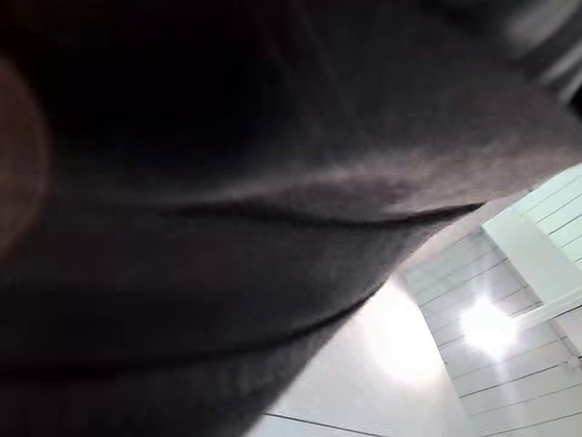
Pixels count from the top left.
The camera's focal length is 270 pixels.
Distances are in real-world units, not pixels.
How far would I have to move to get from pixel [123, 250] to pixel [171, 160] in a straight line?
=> 32 millimetres
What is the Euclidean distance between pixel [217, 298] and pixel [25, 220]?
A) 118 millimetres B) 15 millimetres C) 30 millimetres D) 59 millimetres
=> D
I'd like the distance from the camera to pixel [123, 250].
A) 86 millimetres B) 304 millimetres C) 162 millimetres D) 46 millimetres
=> A
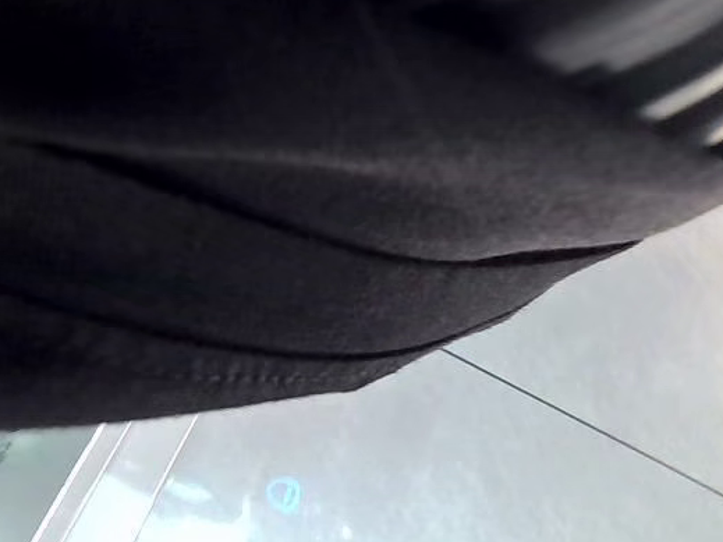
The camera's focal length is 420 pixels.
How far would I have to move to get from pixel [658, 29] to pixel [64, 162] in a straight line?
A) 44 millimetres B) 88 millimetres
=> B
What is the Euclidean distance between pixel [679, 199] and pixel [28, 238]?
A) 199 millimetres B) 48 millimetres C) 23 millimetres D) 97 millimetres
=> D
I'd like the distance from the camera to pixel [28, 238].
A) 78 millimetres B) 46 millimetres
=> B
